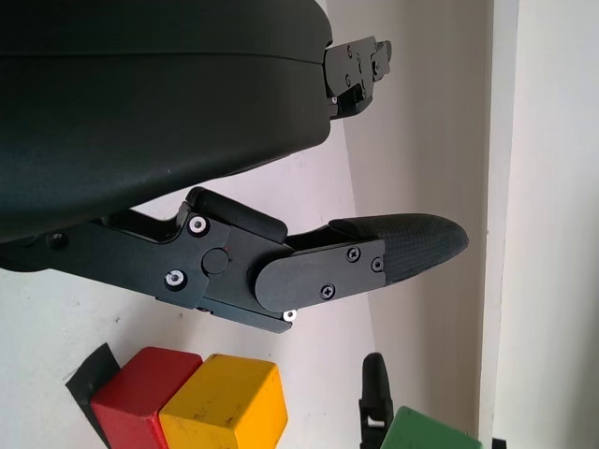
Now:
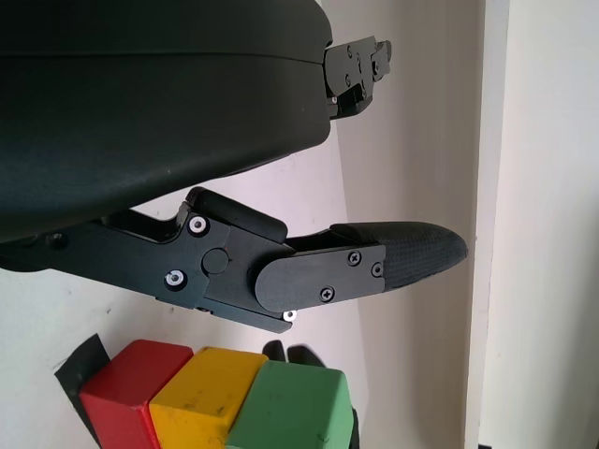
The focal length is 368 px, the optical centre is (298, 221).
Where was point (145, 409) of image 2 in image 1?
[155, 419]
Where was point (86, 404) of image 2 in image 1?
[98, 414]
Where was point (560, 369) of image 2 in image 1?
[575, 365]
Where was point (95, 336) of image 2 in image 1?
[105, 345]
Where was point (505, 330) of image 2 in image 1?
[519, 326]
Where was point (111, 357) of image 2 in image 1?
[121, 366]
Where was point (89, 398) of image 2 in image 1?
[100, 408]
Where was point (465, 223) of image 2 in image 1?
[476, 218]
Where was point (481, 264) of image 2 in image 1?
[493, 259]
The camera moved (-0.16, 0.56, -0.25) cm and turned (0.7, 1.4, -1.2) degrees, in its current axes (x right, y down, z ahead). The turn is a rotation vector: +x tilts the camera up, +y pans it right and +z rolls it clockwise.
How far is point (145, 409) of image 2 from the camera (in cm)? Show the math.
Same point in image 1: (155, 419)
Lens distortion: small
With the camera's turn undone = (155, 419) rotated by (-0.7, -1.4, 1.2) degrees = (139, 424)
Parallax in y = 424 − 409 = 15 px
Pixels from centre = 424 − 221 = 203 px
Depth = (focal length × move down − pixels from centre × move ahead) ÷ parallax = (368 × 0.56 − 203 × (-0.25)) ÷ 15 = (206.08 − (-50.75)) ÷ 15 = 256.83 ÷ 15 = 17.1 cm
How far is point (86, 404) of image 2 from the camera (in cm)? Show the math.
Same point in image 1: (98, 414)
Lens distortion: small
With the camera's turn undone = (98, 414) rotated by (-0.7, -1.4, 1.2) degrees = (81, 418)
Parallax in y = 418 − 404 = 14 px
Pixels from centre = 418 − 221 = 197 px
Depth = (focal length × move down − pixels from centre × move ahead) ÷ parallax = (368 × 0.56 − 197 × (-0.25)) ÷ 14 = (206.08 − (-49.25)) ÷ 14 = 255.33 ÷ 14 = 18.2 cm
